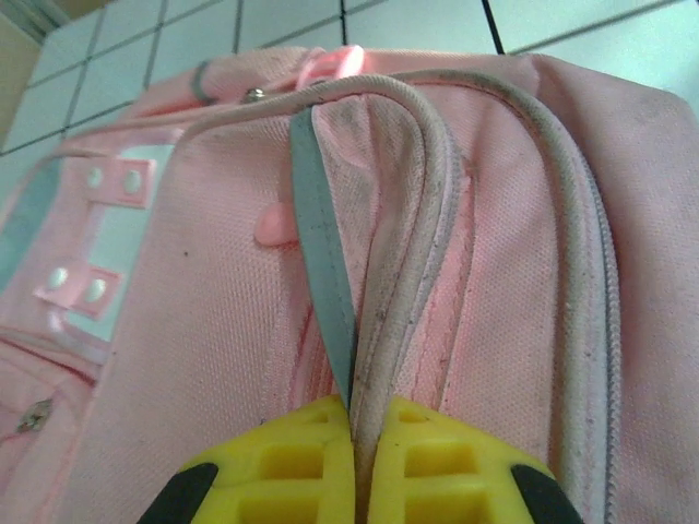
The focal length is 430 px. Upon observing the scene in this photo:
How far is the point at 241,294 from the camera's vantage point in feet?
0.509

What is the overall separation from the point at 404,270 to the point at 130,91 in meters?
0.420

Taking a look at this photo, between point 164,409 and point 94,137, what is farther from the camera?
point 94,137

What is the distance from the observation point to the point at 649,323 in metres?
0.118

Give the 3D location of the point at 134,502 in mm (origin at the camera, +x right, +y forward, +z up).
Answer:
(-72, 146, -81)

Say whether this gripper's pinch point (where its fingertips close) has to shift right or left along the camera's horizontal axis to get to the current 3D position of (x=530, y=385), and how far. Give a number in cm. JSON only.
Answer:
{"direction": "right", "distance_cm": 4.4}

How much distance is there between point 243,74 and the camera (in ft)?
0.869

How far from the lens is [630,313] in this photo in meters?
0.121

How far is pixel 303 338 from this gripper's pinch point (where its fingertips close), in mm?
47

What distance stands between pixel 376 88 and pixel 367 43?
0.192 meters

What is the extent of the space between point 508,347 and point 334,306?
0.046m

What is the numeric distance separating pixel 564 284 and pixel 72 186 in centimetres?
27.4

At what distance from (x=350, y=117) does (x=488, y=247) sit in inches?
2.65

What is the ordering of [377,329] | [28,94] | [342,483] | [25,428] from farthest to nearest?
1. [28,94]
2. [25,428]
3. [377,329]
4. [342,483]

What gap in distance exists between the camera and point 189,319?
0.162 metres

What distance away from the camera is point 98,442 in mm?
162

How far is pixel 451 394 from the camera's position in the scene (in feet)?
0.361

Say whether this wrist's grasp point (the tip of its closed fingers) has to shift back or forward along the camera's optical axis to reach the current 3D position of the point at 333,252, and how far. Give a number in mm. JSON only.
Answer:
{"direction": "forward", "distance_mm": 31}

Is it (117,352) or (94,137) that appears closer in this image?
(117,352)

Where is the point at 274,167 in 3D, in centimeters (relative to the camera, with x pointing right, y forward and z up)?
(-2.9, 17.0, 3.8)

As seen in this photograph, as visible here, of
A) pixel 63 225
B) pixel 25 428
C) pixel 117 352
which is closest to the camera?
pixel 117 352

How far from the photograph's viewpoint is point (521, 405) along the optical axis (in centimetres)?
10.5

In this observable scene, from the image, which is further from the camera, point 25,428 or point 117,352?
point 25,428

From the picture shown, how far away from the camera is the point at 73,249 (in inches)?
9.41

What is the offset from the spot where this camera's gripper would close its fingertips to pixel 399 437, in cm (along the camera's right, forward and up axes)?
(0.7, -2.0, 0.5)

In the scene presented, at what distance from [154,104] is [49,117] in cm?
24.5

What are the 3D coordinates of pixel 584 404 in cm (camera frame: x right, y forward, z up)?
(5.7, 10.3, -3.4)
